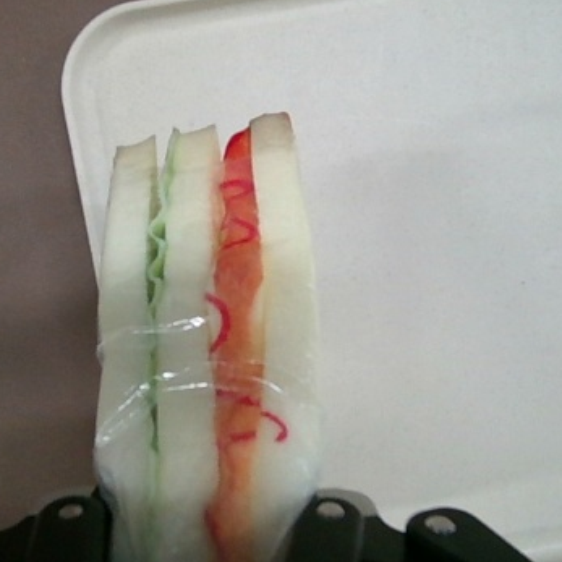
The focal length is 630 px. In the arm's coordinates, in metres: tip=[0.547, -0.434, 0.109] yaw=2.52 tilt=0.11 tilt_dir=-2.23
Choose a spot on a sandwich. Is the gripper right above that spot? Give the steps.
Sandwich: at (212, 350)
Spot straight below the gripper: (217, 460)
Error right in the picture ≈ 0.003 m
Error up in the picture ≈ 0.038 m
Picture right, in the arm's axes = (cos(yaw), sin(yaw)) = (cos(2.52), sin(2.52)) = (-0.813, 0.582)
Picture up, in the arm's axes = (-sin(yaw), cos(yaw)) = (-0.582, -0.813)
Move = error right · picture right + error up · picture up = 0.003 · (-0.813, 0.582) + 0.038 · (-0.582, -0.813) = (-0.025, -0.029) m
Goal = tip + move = (0.547, -0.434) + (-0.025, -0.029) = (0.522, -0.463) m
Length of the move = √((-0.025)² + (-0.029)²) = 0.038 m
Lined up (within 0.02 m)? 0.038 ≥ 0.02, so no
